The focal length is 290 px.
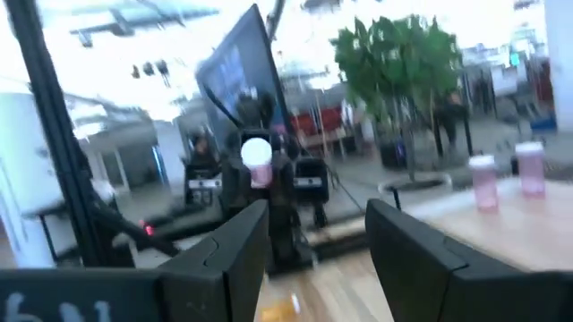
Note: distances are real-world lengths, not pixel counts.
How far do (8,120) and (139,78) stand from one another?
1632mm

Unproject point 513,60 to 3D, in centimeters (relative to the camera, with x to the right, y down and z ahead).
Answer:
(340.5, -156.1, 438.8)

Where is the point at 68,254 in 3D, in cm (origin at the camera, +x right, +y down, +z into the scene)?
(-257.0, 106.6, 332.2)

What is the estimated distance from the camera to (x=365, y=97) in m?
0.552

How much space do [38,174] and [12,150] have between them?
379 mm

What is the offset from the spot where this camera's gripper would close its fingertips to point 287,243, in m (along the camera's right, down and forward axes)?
(-0.016, 0.154, 0.508)

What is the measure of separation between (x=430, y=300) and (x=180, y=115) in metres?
4.971

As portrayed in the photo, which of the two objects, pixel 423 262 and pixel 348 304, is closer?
pixel 423 262

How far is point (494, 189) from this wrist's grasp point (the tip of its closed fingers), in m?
0.338

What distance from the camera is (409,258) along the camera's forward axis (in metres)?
0.074

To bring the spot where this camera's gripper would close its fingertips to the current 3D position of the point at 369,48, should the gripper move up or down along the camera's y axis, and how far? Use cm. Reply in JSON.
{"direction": "up", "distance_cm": 20.5}

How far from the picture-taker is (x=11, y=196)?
3232 mm

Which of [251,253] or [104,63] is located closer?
[251,253]

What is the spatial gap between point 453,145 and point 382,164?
118.7 centimetres

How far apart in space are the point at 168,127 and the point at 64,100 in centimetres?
435.2

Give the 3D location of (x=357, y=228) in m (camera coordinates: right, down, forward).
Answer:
(0.169, 0.166, 0.730)

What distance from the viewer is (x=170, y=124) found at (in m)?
4.602

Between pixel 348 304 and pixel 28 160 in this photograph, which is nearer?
pixel 348 304

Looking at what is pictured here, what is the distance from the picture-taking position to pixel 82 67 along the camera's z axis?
4141 mm

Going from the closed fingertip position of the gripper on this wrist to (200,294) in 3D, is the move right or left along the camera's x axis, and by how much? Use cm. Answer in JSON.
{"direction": "left", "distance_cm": 2.5}

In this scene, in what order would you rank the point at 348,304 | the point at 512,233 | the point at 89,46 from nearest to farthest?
the point at 512,233 < the point at 348,304 < the point at 89,46

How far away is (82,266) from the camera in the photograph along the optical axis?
547 millimetres

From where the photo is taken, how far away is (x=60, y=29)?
3.946 meters

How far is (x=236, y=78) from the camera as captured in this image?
3.394 ft

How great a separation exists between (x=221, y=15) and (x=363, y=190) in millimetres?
3346

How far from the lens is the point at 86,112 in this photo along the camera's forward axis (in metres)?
4.300

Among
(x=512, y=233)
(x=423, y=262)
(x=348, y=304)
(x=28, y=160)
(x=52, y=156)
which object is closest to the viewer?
(x=423, y=262)
